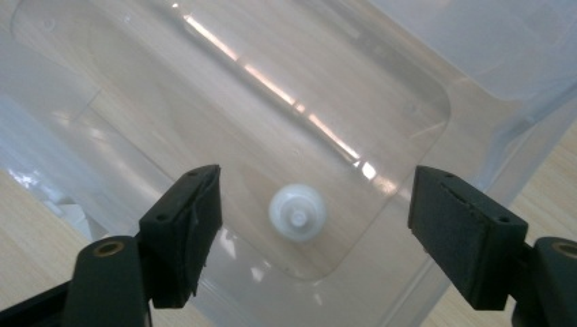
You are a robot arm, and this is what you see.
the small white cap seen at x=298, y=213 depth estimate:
20.6 cm
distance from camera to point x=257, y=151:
21.1 cm
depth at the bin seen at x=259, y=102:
21.4 cm
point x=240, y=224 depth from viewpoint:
20.6 cm
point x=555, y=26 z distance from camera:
21.7 cm
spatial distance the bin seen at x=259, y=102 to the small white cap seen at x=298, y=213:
8.4 cm
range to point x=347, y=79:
21.5 cm
